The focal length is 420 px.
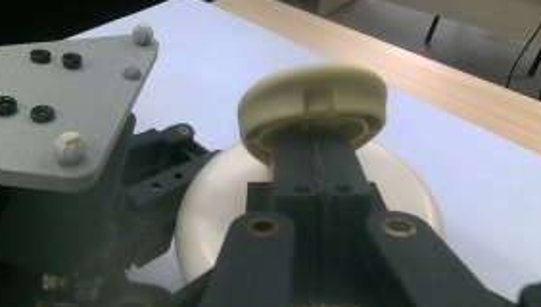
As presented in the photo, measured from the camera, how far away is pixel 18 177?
0.07m

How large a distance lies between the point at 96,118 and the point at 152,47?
0.04 metres

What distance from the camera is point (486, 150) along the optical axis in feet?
0.99

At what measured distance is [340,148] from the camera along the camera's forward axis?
0.299 feet

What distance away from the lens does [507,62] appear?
1.57m

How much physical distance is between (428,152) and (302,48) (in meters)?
0.18

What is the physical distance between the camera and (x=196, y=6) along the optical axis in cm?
49.7

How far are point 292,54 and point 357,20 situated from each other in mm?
1586

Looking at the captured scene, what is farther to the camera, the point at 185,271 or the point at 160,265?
the point at 160,265

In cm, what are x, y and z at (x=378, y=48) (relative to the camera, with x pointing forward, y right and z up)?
(45.5, 12.0, 11.6)

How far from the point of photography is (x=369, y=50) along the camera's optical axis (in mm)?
452

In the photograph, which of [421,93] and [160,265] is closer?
[160,265]

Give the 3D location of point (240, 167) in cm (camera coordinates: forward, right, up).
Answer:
(12.5, -0.9, -0.4)

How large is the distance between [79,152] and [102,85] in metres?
0.03

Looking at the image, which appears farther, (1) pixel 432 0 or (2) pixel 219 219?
(1) pixel 432 0

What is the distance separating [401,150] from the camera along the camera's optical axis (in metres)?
0.30

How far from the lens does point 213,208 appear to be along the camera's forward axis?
118 mm

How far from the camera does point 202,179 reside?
0.13m

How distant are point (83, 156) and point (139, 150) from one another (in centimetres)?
9.0

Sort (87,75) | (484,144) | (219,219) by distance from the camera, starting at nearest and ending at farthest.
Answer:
1. (87,75)
2. (219,219)
3. (484,144)

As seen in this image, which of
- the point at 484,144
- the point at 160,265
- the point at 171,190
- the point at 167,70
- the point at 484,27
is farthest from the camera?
the point at 484,27

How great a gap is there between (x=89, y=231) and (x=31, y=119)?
2.8cm

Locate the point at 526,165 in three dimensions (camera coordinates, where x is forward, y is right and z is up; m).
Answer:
(0.288, 0.177, -0.009)
